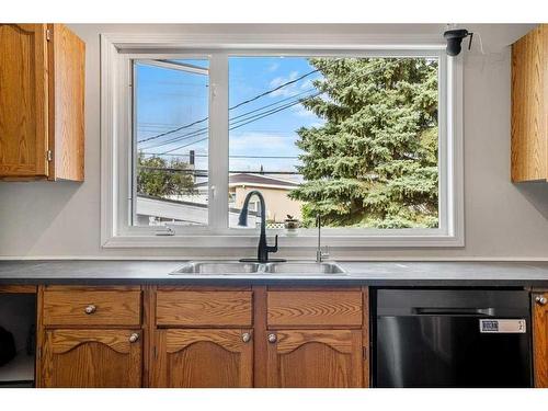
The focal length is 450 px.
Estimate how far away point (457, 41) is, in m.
2.34
